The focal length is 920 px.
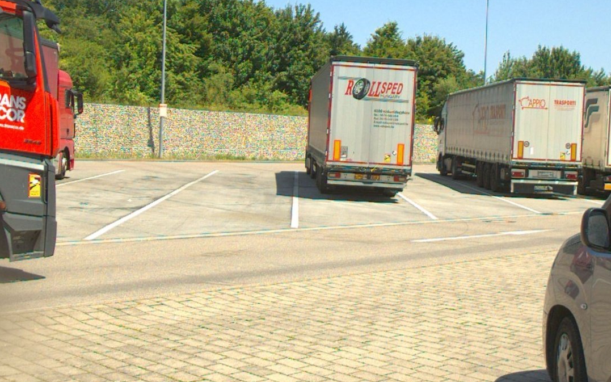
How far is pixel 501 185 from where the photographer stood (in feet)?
113

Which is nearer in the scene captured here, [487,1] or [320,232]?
[320,232]

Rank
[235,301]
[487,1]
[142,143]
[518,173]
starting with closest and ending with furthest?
[235,301] < [518,173] < [142,143] < [487,1]

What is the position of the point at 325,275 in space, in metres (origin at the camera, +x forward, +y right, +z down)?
(10.10, 0.22, 0.88)

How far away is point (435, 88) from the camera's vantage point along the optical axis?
7024 centimetres

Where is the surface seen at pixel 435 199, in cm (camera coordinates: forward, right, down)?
(2891, 412, 25)

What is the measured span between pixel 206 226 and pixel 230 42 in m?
39.7

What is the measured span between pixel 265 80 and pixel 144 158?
15324 mm

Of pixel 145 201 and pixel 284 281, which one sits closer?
pixel 284 281

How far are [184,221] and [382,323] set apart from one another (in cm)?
1175

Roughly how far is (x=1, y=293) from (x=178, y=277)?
2142 millimetres

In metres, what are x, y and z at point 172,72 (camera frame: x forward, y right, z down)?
(52.38, -7.60, -6.49)

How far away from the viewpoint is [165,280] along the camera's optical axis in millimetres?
10510

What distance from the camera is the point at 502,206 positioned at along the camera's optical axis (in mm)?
27446

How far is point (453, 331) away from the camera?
24.4ft

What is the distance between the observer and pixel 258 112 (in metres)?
56.4

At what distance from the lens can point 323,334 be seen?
7193mm

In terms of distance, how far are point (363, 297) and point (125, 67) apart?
43.2 meters

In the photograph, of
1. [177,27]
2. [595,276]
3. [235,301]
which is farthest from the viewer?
[177,27]

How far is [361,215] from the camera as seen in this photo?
22273 millimetres

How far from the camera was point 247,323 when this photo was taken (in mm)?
7431

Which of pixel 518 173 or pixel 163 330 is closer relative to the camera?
pixel 163 330

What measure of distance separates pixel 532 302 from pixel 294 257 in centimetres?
487
